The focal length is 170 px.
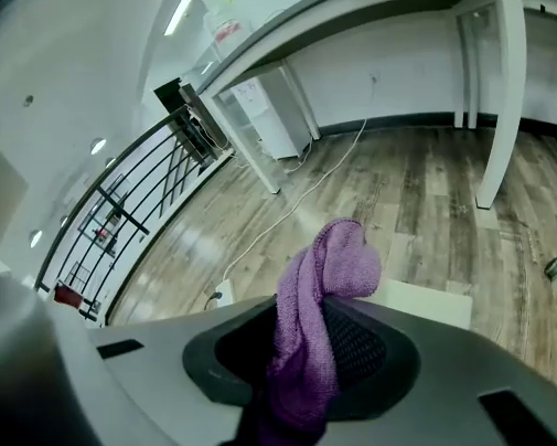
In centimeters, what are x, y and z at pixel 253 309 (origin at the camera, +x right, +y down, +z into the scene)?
(-1.4, 4.6, 8.5)

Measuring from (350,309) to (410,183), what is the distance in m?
0.790

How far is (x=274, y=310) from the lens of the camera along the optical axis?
94 millimetres

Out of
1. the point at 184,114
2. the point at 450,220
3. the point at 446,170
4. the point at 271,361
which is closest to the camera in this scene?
the point at 271,361

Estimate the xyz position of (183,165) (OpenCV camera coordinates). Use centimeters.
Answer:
(-201.3, -118.2, 322.4)

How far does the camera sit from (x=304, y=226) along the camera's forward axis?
2.563 feet

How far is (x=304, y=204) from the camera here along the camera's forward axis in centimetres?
88.2

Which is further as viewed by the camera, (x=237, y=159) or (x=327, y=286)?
(x=237, y=159)

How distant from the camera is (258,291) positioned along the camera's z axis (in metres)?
0.687

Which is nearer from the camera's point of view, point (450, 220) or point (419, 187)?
point (450, 220)

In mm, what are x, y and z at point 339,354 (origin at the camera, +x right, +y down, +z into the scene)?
(32, 76, 78)

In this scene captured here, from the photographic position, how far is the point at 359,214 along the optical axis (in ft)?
2.158

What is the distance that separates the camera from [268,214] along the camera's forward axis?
39.24 inches

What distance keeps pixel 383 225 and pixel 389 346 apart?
2.077ft

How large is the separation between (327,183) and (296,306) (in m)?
0.889

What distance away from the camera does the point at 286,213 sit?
3.004ft

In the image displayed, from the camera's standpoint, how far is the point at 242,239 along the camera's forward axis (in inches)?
38.54

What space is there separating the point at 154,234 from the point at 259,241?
175.3 cm

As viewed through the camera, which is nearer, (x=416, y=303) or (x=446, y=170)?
(x=416, y=303)

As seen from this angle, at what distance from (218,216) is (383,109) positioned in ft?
4.859

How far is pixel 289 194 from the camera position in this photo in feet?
3.334

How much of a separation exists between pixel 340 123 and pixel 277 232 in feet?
3.404

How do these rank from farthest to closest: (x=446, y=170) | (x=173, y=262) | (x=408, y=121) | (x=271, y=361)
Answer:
(x=173, y=262), (x=408, y=121), (x=446, y=170), (x=271, y=361)
